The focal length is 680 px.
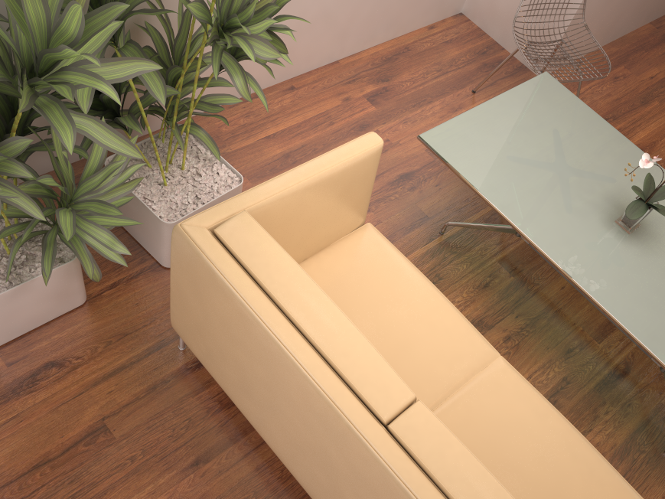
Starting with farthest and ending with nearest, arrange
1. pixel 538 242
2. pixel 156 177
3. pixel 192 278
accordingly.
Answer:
pixel 156 177 > pixel 538 242 > pixel 192 278

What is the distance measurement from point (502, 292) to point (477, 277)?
0.14 m

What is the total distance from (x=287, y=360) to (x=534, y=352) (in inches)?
62.1

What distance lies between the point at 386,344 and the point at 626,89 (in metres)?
3.05

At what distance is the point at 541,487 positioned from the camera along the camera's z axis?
7.19 ft

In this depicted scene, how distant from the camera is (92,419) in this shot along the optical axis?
2468mm

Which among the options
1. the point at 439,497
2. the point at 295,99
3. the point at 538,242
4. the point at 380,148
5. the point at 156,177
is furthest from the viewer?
the point at 295,99

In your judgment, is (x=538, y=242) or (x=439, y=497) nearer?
(x=439, y=497)

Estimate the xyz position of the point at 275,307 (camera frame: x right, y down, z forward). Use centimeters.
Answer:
(-17, 17, 198)

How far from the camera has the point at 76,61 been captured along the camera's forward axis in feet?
5.88

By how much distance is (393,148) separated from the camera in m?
3.71

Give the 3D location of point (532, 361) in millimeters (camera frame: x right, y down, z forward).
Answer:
(916, 511, 3033)

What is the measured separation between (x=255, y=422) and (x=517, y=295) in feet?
5.03

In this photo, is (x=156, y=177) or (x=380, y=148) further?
(x=156, y=177)

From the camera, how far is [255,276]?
2022 mm

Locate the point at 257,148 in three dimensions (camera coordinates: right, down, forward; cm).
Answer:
(-38, -50, 350)

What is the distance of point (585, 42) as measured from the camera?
4505 mm

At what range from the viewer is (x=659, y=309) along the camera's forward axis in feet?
8.58

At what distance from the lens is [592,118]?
129 inches

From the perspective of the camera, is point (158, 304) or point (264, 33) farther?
point (158, 304)

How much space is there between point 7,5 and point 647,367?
9.61ft

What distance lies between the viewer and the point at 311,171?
235 cm

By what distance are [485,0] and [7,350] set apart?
3519 mm
